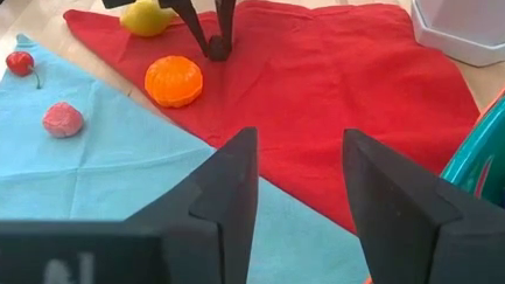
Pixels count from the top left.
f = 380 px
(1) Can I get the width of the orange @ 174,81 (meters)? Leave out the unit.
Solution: 0.053
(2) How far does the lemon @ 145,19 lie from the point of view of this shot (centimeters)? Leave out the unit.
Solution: 42.7
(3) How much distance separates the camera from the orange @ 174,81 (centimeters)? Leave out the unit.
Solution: 34.6
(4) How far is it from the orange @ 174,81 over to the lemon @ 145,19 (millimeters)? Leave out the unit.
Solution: 120
